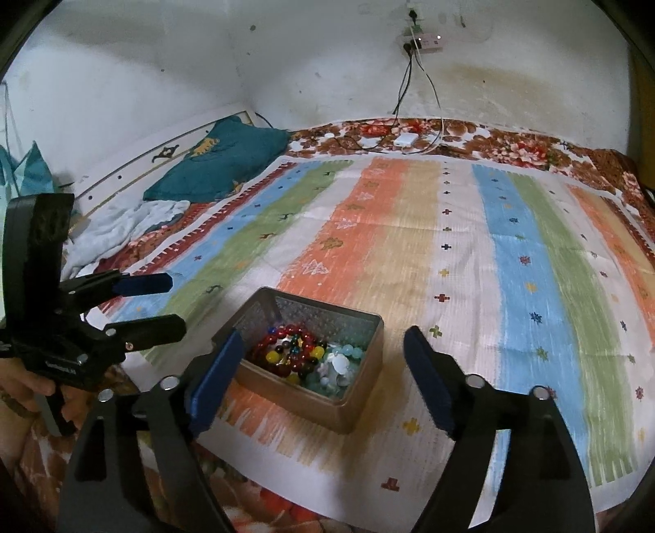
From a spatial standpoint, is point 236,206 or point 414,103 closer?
point 236,206

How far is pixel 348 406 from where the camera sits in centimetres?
16.5

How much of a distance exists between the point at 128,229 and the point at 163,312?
1.493ft

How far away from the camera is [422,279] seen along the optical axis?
32.8 cm

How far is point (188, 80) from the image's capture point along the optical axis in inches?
32.44

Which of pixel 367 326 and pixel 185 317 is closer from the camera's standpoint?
pixel 367 326

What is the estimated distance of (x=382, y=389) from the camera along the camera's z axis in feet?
0.71

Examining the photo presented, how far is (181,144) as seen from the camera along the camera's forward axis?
881 mm

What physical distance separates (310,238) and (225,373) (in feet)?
1.26

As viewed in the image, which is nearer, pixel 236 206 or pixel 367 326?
pixel 367 326

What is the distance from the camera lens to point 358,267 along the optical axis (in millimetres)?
375

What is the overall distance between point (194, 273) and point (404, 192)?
1.582 feet

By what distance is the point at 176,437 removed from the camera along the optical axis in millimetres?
48

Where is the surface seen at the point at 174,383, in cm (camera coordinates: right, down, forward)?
(-5.3, 3.9, 6.9)

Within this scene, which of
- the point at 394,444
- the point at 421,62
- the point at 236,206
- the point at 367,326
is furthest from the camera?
the point at 421,62

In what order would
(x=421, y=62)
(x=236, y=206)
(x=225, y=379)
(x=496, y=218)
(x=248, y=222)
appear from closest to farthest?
(x=225, y=379), (x=496, y=218), (x=248, y=222), (x=236, y=206), (x=421, y=62)

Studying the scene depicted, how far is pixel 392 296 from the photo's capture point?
31.6 cm

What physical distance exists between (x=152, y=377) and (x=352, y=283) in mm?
307

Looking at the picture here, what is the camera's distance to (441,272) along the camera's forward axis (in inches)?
13.07

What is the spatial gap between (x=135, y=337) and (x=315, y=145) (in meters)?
1.04

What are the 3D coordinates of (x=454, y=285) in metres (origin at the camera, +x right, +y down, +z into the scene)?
(0.172, 0.023, 0.307)

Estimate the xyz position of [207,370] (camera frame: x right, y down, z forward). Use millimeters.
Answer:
(-43, 37, 79)

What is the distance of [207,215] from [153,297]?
340 millimetres
